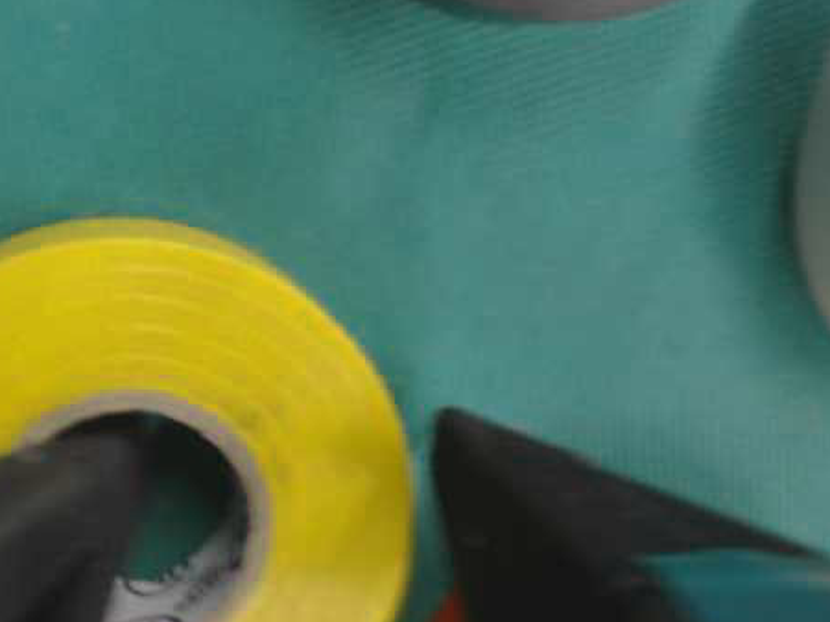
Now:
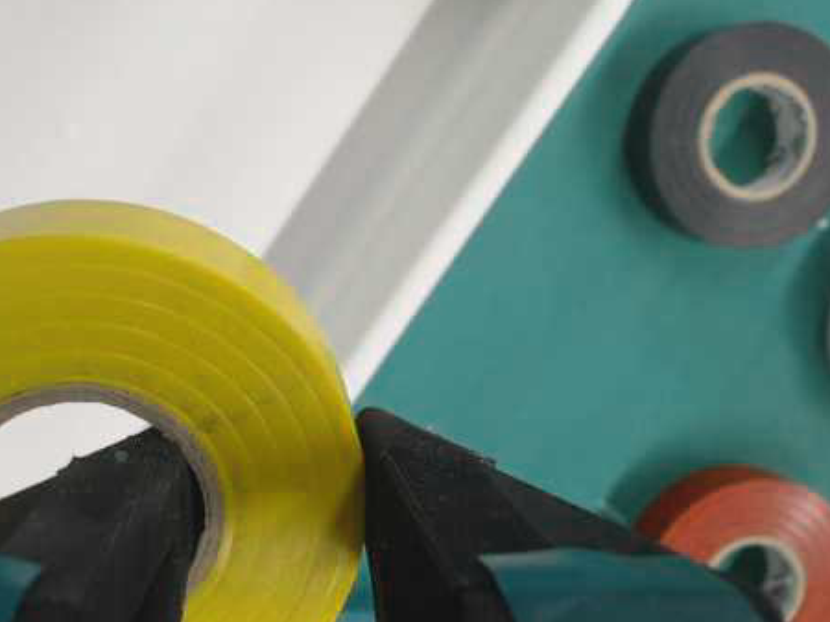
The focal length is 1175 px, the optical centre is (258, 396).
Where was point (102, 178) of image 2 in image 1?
out of view
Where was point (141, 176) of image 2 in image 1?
out of view
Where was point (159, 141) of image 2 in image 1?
out of view
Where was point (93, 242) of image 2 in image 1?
moved
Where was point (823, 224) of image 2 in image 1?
out of view
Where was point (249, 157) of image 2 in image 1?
out of view
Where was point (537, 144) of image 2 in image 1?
out of view
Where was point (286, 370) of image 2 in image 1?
moved
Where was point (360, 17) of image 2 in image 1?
out of view
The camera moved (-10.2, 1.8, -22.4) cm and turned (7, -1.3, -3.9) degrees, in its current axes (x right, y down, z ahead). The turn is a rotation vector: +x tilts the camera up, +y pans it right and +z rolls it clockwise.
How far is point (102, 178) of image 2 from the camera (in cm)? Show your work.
Same point in image 1: out of view, so can't triangulate
Depth ≈ 35.4 cm
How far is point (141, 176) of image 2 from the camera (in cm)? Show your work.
Same point in image 1: out of view, so can't triangulate
Depth ≈ 35.6 cm
